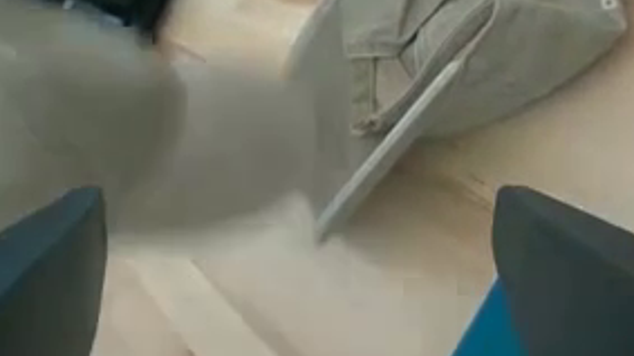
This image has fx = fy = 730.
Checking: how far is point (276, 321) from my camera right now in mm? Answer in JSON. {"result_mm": 461}
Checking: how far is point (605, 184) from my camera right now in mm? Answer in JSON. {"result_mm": 331}
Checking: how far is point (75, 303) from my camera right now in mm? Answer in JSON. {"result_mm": 91}
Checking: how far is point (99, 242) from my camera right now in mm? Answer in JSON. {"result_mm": 101}
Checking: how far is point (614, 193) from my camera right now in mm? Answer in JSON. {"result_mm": 327}
